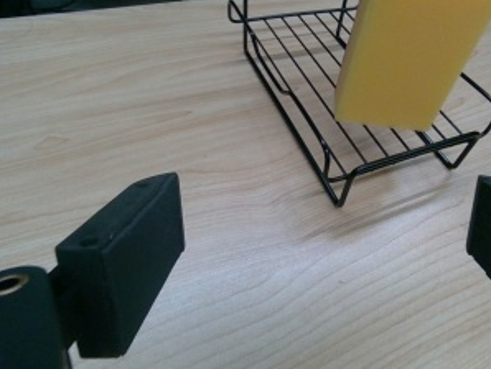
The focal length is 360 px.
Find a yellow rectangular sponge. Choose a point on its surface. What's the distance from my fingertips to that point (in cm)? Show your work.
Where the fingertips would meet: pixel (320, 195), depth ≈ 11.4 cm
Yellow rectangular sponge: pixel (424, 15), depth ≈ 19.2 cm
Ahead = object depth − fingertip depth = 19.2 − 11.4 = 7.8 cm
Right of the fingertips ≈ 6.3 cm
Down from the fingertips ≈ -9.2 cm
Straight-line distance = √(ahead² + right² + down²) = √(7.8² + 6.3² + (-9.2)²) = 13.6 cm
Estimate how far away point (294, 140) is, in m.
0.287
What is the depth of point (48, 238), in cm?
21.4
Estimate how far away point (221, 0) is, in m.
0.409
